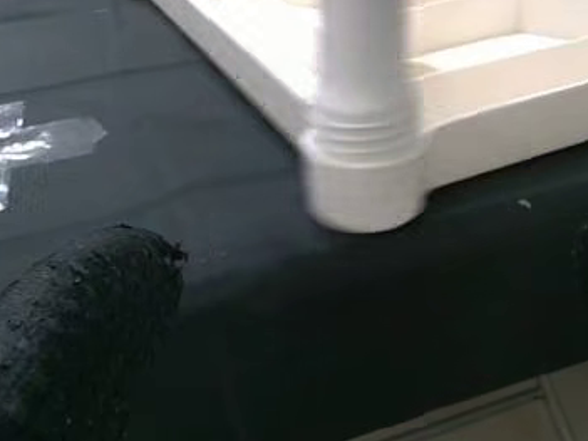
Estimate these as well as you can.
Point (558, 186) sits 12.6 in from the camera.
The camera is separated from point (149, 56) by 21.2 in.
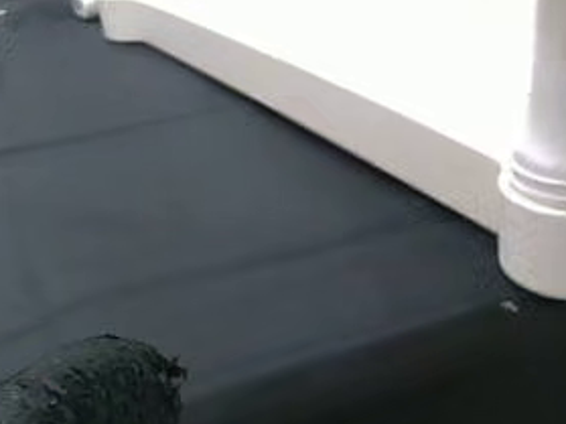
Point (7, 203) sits 16.9 in from the camera.
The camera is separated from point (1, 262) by 14.7 in.
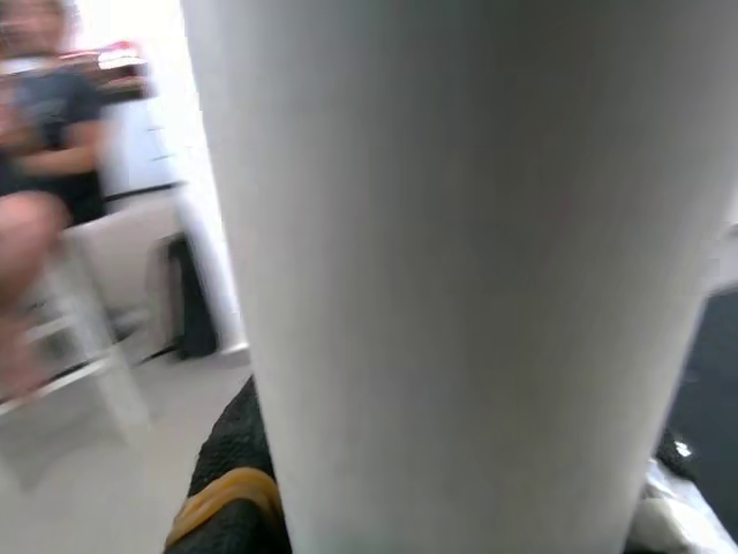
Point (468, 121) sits 1.5 in from the camera.
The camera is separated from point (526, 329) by 1.8 in.
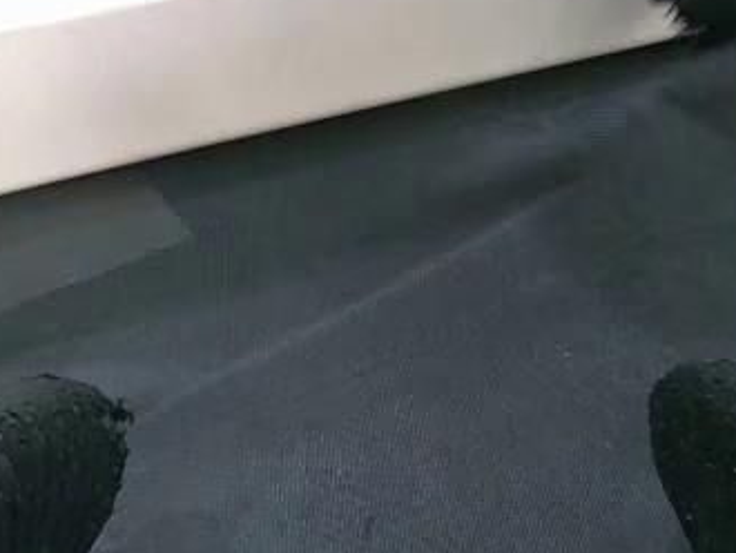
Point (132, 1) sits 5.8 in from the camera.
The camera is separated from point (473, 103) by 7.7 in.
